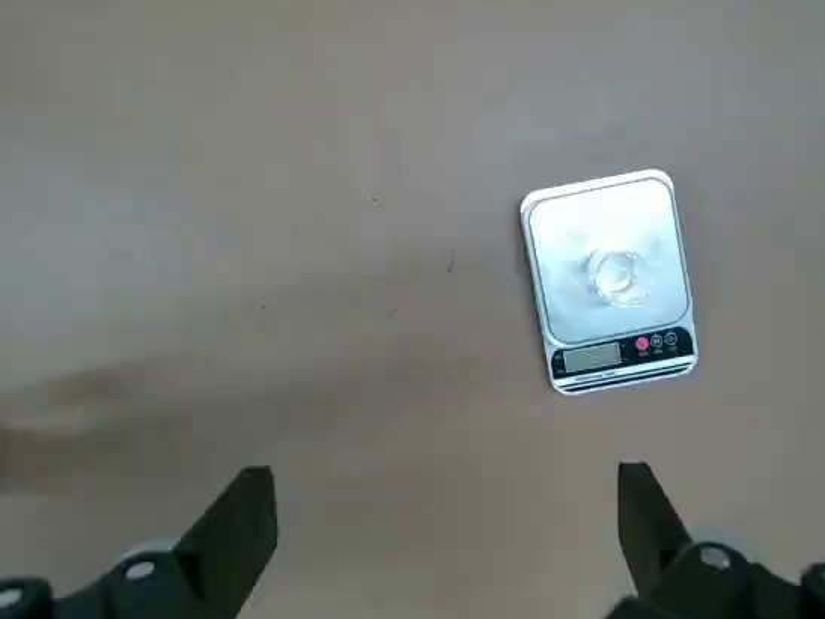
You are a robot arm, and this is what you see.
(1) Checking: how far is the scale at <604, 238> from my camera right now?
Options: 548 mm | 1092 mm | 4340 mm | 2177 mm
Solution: 548 mm
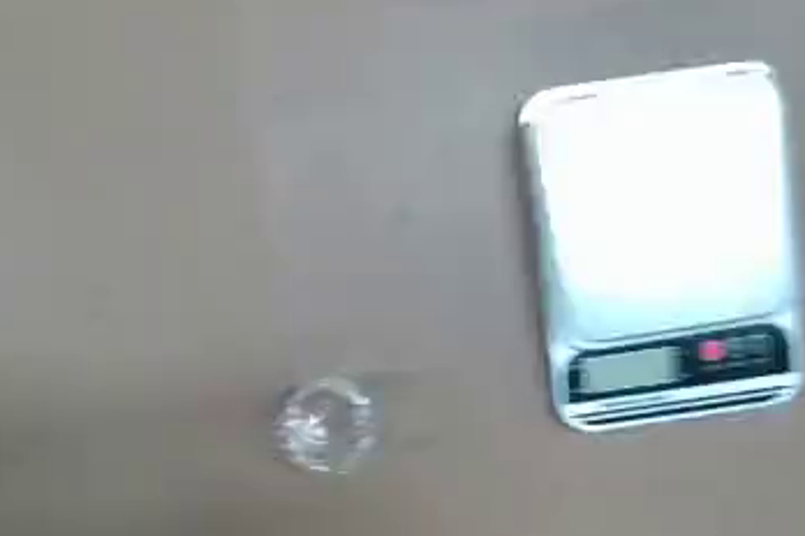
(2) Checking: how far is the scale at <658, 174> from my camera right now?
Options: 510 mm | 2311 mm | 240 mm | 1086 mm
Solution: 510 mm
